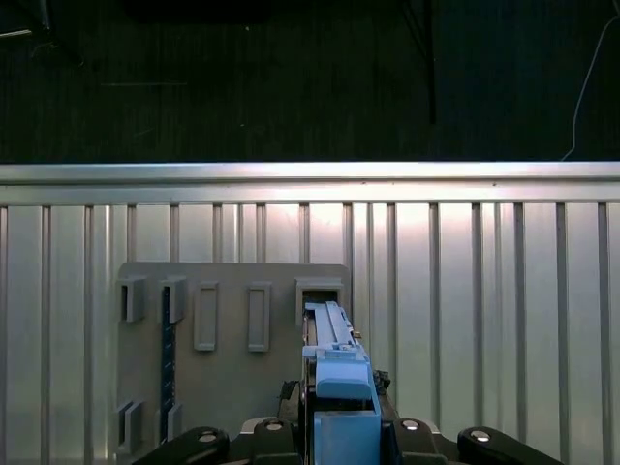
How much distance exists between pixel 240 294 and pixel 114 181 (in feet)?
0.51

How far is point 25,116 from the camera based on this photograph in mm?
1167

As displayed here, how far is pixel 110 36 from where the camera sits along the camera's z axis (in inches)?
46.17

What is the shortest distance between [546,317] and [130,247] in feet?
1.28

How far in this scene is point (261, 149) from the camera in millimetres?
1168

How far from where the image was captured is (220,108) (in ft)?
3.84

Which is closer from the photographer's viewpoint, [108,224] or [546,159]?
[108,224]

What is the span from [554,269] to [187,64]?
3.812ft

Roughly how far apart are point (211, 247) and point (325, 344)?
0.21 meters

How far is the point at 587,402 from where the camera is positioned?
0.35 metres

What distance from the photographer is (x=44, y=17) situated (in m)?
1.07

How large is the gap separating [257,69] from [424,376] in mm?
1078

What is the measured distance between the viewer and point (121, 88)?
3.839ft

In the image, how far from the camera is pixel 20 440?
34.4 cm

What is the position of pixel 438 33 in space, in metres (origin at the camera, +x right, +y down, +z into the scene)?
(0.402, -0.634, 1.180)

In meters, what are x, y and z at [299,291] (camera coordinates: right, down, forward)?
(-0.007, 0.042, 0.306)

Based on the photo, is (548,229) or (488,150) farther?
(488,150)

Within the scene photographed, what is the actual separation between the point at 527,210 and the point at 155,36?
1219mm

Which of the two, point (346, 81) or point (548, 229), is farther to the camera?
point (346, 81)

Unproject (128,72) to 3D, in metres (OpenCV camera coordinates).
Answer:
(-0.555, -0.510, 1.171)

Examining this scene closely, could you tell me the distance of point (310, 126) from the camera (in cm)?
117.0
